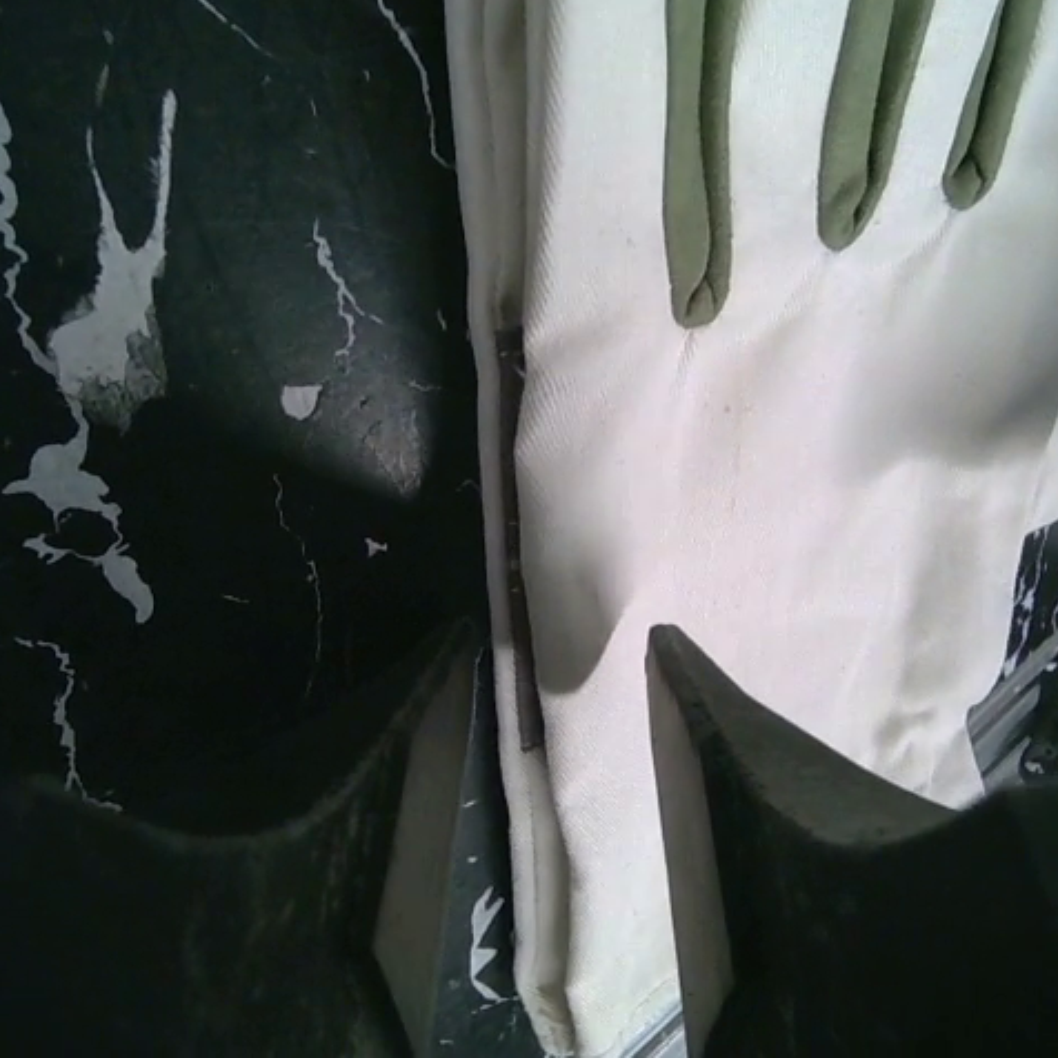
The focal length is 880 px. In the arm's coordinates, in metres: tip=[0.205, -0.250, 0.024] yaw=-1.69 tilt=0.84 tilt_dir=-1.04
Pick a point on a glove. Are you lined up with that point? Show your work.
Glove: at (790, 252)
Where the gripper would land if lowered vertically: (553, 638)
Gap right in the image ~ 0.052 m
Gap up in the image ~ 0.061 m
Image right, in the arm's axes = (cos(yaw), sin(yaw)) = (cos(-1.69), sin(-1.69)) = (-0.119, -0.993)
Image up, in the arm's axes = (-sin(yaw), cos(yaw)) = (0.993, -0.119)
Move = gap right * image right + gap up * image up = 0.052 * (-0.119, -0.993) + 0.061 * (0.993, -0.119) = (0.054, -0.059) m
Goal = tip + move = (0.205, -0.250) + (0.054, -0.059) = (0.259, -0.309) m
Distance to move = sqrt(0.054**2 + (-0.059)**2) = 0.080 m
Lined up (within 0.02 m)? 0.080 >= 0.02, so no
